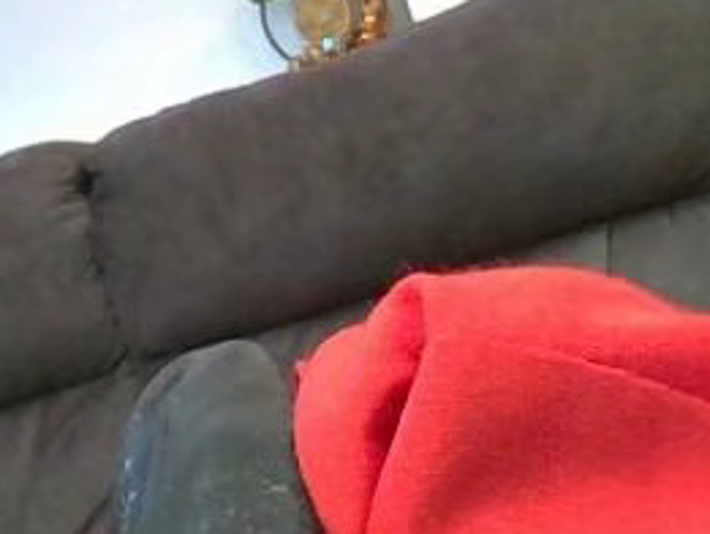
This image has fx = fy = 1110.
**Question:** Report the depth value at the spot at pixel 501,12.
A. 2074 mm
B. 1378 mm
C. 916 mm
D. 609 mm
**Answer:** C. 916 mm

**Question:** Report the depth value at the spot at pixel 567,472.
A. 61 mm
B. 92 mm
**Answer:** A. 61 mm

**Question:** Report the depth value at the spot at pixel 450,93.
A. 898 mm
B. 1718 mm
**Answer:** A. 898 mm

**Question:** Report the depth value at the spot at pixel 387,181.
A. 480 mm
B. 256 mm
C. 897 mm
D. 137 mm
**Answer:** C. 897 mm

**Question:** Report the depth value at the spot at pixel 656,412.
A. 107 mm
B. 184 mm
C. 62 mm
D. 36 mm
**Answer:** C. 62 mm

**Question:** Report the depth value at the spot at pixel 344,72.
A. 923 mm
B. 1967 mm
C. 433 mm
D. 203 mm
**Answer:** A. 923 mm

